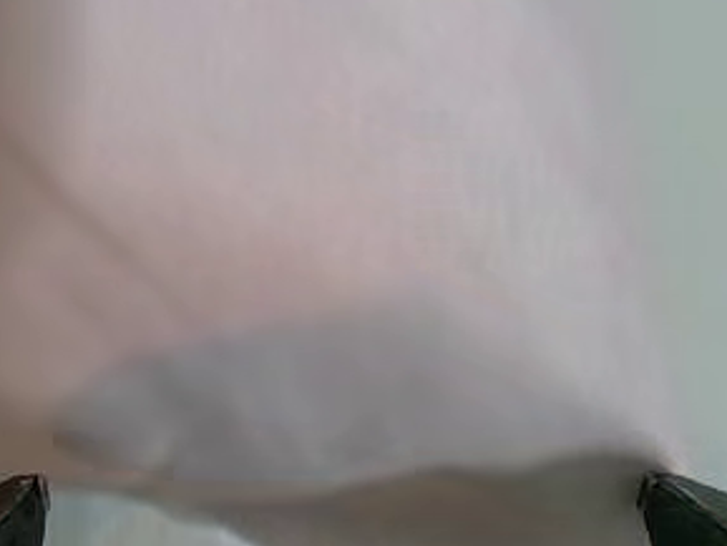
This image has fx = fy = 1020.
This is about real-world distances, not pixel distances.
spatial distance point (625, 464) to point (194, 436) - 4.3 cm
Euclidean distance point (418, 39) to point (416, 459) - 4.0 cm
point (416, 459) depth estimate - 10.2 cm
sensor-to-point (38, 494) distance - 10.4 cm
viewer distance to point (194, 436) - 9.7 cm
